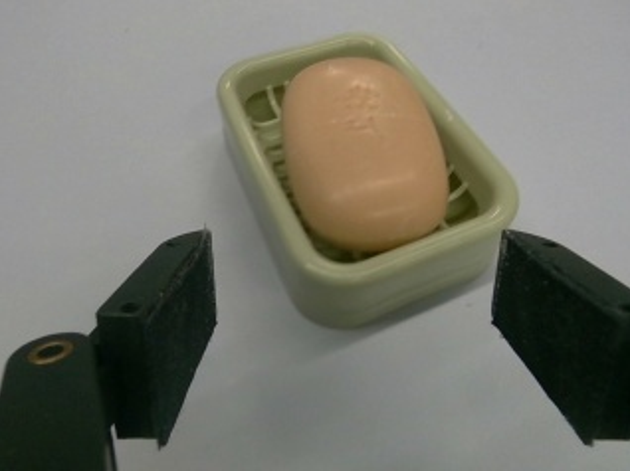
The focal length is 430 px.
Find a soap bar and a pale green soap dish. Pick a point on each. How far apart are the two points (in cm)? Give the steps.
Soap bar: at (365, 161), depth ≈ 14.6 cm
Pale green soap dish: at (347, 287), depth ≈ 13.4 cm
Offset across the image ≈ 4.2 cm
Depth offset = 14.6 - 13.4 = 1.2 cm
Distance = √(offset across the image² + depth offset²) = √(4.2² + 1.2²) = 4.4 cm
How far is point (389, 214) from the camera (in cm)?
14.1
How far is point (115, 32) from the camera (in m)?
0.264
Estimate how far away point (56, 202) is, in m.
0.191
